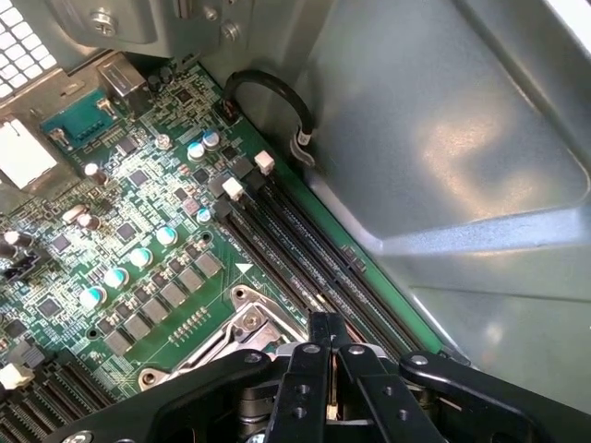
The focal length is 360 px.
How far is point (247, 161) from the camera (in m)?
0.183
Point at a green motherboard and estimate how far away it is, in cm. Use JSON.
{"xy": [275, 245], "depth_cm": 18.4}
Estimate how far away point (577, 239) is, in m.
0.087
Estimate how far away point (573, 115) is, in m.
0.068
